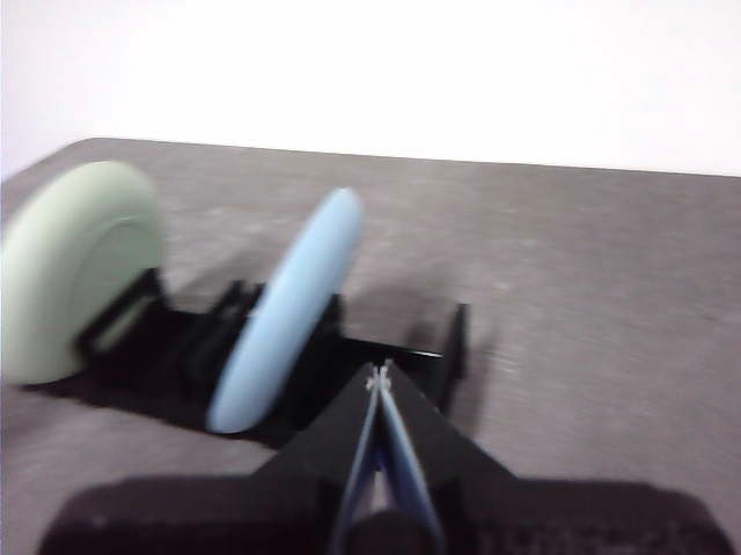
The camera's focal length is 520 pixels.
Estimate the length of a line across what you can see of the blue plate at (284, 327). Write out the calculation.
True span: about 18.3 cm
Edges: (220, 433), (353, 195)
Span in the image = sqrt((353 - 220)^2 + (433 - 195)^2) = 273 px
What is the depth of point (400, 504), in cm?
9.9
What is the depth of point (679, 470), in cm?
37.2
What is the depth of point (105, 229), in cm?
41.9
